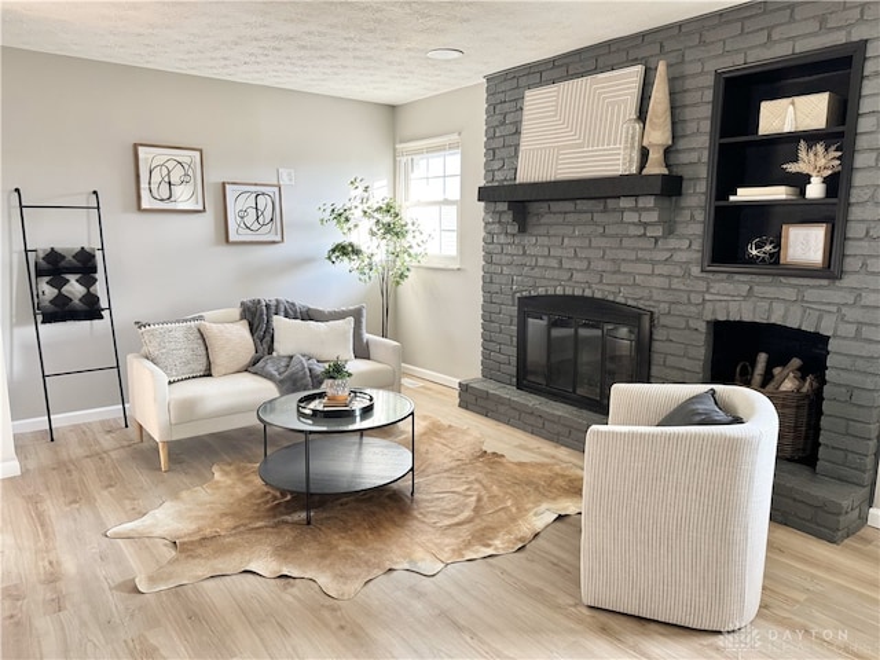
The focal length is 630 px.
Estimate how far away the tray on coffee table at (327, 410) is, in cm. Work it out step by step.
Edge pixels: (296, 406), (374, 402)
True size ≈ 39.3 cm
Apparent size = √((374 - 296)² + (406 - 402)²) = 78 px
Distance from the camera = focal length · true size / apparent size = 630 · 39.3 / 78 = 317.4 cm
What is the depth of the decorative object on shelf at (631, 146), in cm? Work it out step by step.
Edge pixels: (634, 117), (630, 174)
True size ≈ 32.8 cm
Apparent size = √((634 - 630)² + (174 - 117)²) = 57 px
Distance from the camera = focal length · true size / apparent size = 630 · 32.8 / 57 = 362.5 cm
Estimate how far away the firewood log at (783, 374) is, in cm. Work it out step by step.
Edge pixels: (765, 391), (799, 358)
True size ≈ 24.7 cm
Apparent size = √((799 - 765)² + (391 - 358)²) = 47 px
Distance from the camera = focal length · true size / apparent size = 630 · 24.7 / 47 = 331.1 cm
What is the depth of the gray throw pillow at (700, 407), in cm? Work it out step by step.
Edge pixels: (657, 423), (744, 421)
True size ≈ 32.2 cm
Apparent size = √((744 - 657)² + (423 - 421)²) = 87 px
Distance from the camera = focal length · true size / apparent size = 630 · 32.2 / 87 = 233.2 cm
